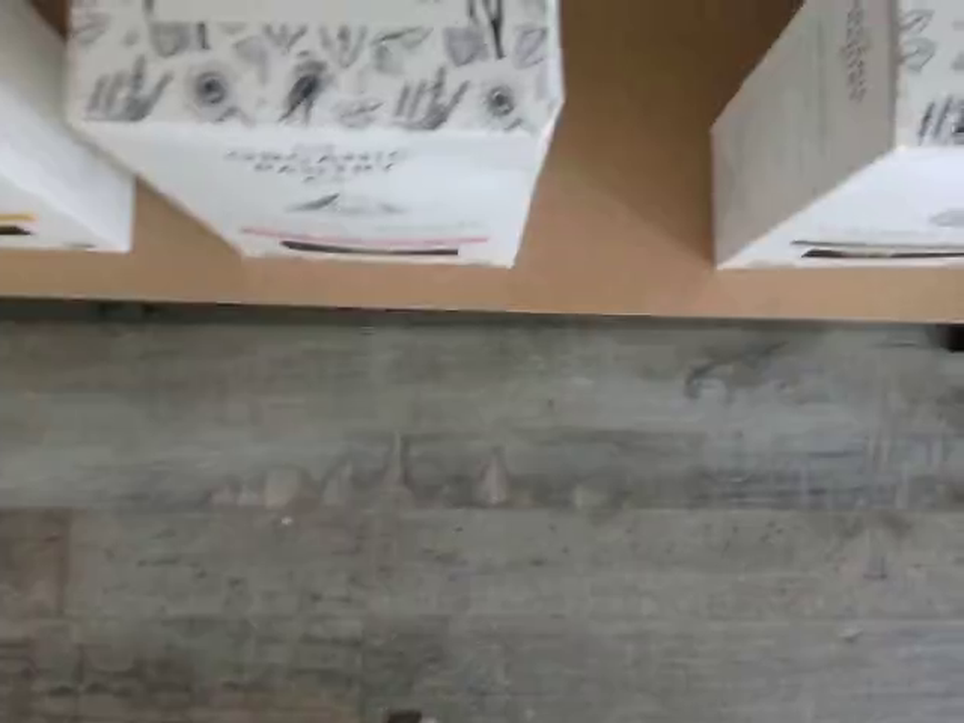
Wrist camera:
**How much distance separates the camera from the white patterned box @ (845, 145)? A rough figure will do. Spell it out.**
twenty-six centimetres

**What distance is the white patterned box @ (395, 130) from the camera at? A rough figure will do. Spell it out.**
twenty-three centimetres

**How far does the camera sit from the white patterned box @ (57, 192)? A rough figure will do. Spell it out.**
thirty-three centimetres

